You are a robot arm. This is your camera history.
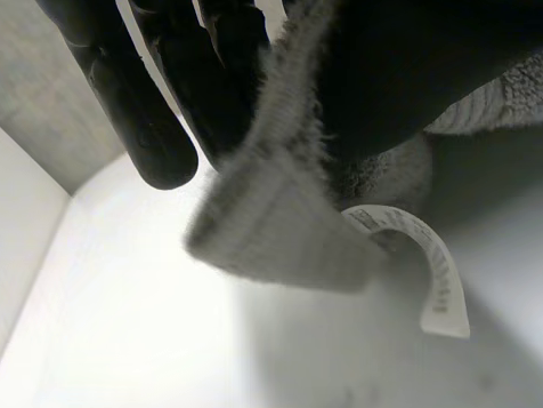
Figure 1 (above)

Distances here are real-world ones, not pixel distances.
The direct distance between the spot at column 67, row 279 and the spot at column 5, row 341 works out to 7.2 centimeters.
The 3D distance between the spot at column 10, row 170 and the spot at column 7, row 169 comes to 0.6 centimeters.
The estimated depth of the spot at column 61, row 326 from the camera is 38.4 centimeters.
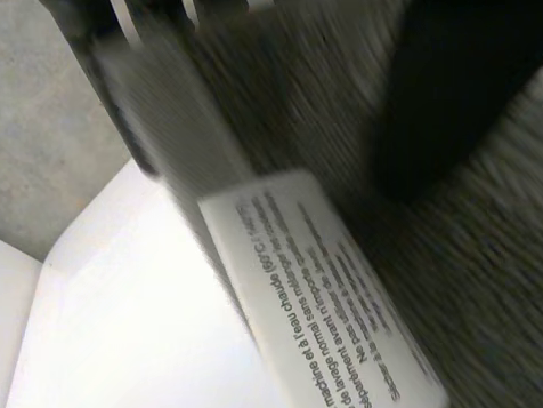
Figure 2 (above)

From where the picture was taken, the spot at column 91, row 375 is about 31.4 centimeters away.
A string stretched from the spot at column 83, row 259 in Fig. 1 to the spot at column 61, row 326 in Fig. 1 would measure 9.6 centimeters.
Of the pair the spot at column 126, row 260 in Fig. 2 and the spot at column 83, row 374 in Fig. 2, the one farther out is the spot at column 126, row 260 in Fig. 2.
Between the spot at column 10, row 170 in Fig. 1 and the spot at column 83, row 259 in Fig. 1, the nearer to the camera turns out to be the spot at column 83, row 259 in Fig. 1.
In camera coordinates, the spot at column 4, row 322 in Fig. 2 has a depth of 44.3 centimeters.
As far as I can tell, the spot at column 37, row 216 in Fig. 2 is 55.6 centimeters from the camera.
